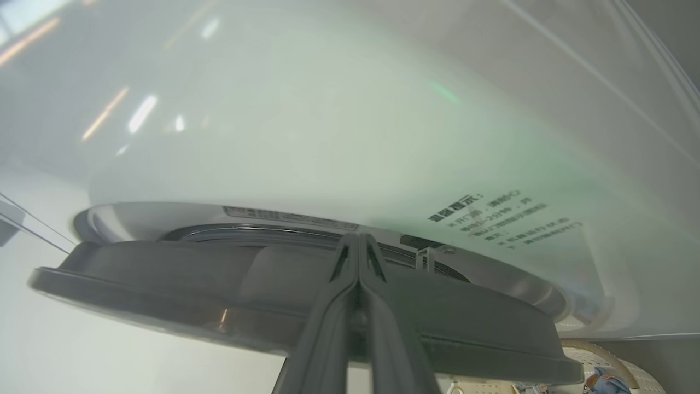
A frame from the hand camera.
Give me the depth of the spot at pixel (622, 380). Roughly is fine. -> 0.35 m.
